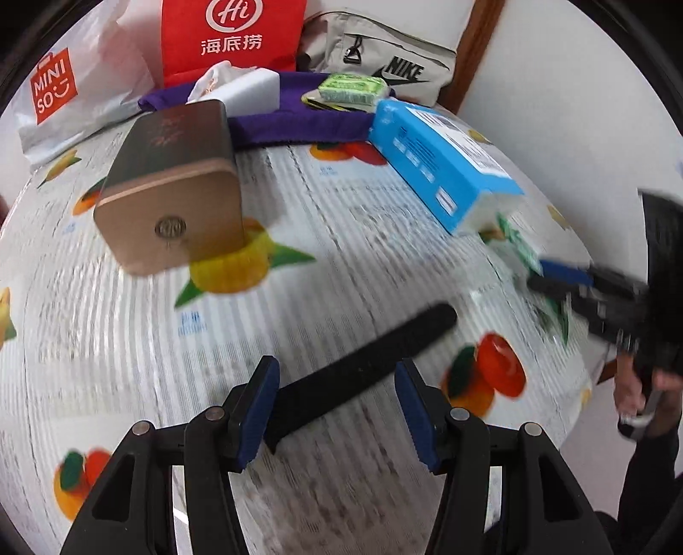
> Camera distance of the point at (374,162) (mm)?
~243 millimetres.
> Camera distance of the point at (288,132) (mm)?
~210 millimetres.
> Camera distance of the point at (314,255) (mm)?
~165 millimetres.
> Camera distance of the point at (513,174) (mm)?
~358 millimetres.
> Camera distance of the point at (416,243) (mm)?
~192 millimetres.
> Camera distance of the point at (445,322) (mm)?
~158 millimetres.
